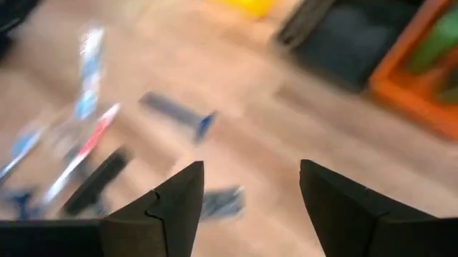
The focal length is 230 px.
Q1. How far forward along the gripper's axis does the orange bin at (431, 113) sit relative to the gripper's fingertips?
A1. Around 0.103 m forward.

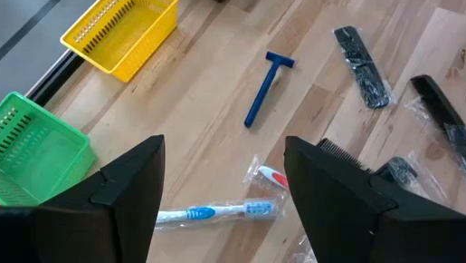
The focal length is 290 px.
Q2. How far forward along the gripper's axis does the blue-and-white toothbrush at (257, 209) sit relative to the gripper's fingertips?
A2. Around 0.166 m forward.

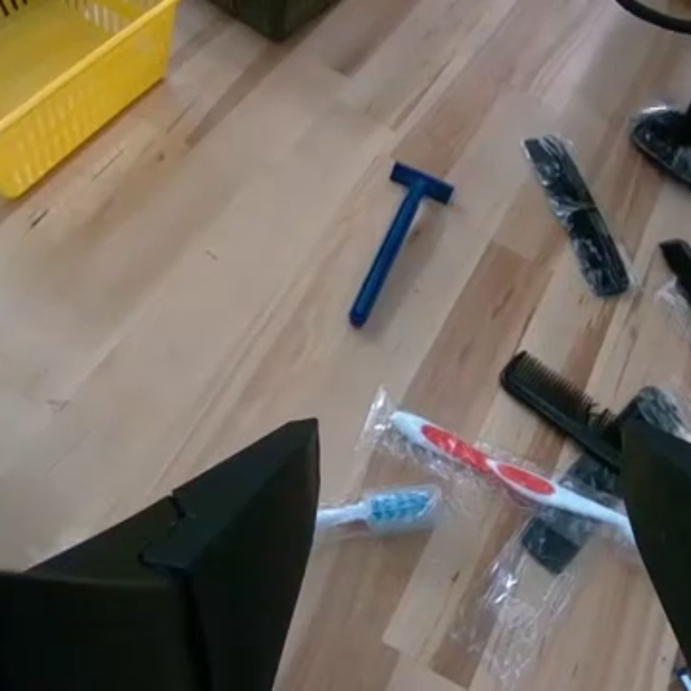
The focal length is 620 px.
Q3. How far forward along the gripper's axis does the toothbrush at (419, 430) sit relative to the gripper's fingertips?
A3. Around 0.184 m forward.

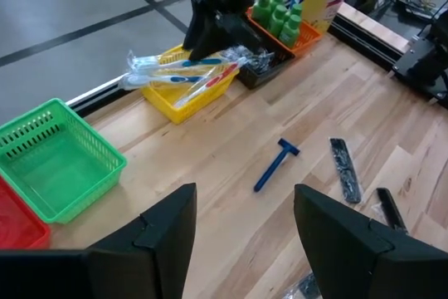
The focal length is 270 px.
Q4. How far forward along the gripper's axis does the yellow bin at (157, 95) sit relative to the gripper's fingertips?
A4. Around 0.325 m forward.

